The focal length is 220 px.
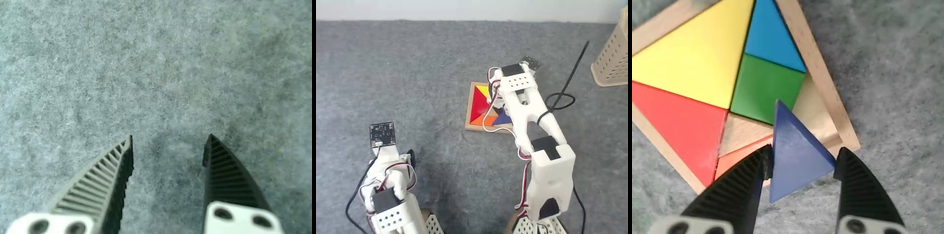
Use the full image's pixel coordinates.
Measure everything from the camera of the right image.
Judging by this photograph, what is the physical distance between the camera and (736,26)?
12.4cm

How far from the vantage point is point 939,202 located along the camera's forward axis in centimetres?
17.8

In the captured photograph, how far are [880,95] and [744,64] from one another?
8.6cm

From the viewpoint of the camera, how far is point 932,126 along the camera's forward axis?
147mm

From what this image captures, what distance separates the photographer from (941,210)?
0.18m

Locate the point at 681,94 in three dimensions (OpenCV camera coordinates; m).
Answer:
(-0.068, -0.013, 0.144)

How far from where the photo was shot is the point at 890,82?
13.5 cm

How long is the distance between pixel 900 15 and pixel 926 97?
2.10 inches

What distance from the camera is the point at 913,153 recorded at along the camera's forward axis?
15.8 cm

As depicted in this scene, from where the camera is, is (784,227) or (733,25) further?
(784,227)

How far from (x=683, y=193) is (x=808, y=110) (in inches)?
5.31

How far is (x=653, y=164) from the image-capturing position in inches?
7.10

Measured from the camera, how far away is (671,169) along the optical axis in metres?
0.18

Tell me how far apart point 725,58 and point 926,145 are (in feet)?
0.48

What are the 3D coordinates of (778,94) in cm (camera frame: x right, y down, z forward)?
(-0.5, -1.2, 13.9)

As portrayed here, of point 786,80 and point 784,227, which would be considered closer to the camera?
point 786,80
